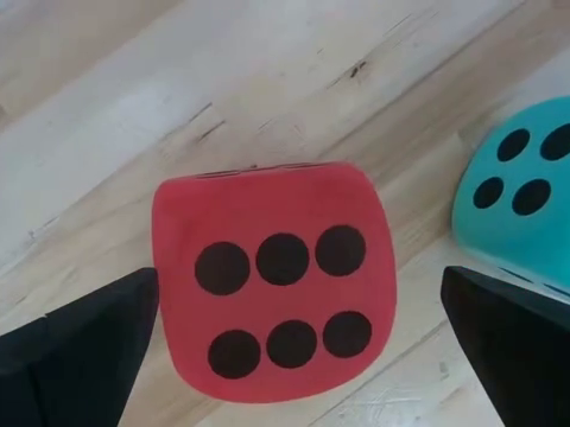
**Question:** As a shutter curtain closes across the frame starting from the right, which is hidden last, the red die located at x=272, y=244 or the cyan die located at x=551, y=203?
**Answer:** the red die

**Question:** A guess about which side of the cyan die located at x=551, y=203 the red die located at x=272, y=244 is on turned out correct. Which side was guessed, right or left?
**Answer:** left

